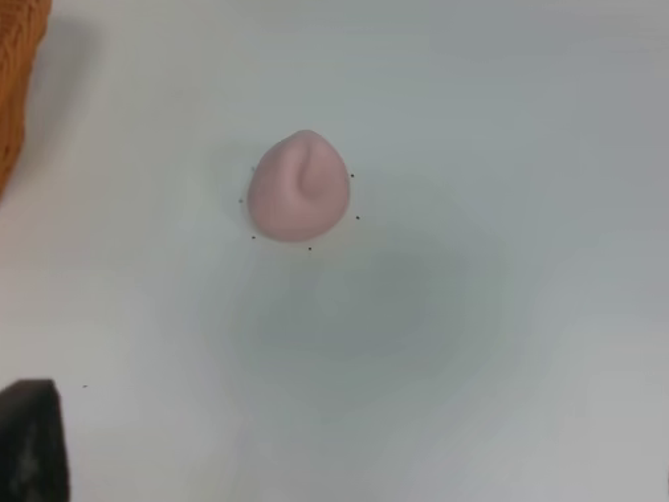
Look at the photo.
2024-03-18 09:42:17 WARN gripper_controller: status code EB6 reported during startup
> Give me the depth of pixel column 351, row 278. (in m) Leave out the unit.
0.463
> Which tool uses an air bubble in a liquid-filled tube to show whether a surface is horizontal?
A spirit level
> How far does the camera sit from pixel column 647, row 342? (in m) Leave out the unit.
0.426
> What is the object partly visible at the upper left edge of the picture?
A brown, basket-like object
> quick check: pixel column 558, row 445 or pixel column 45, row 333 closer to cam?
pixel column 558, row 445
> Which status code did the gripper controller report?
EB6
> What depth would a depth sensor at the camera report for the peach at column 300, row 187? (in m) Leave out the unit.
0.468
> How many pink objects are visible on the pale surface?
One
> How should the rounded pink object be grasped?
Close the gripper gently around its sides, as it may be soft and easily dented.
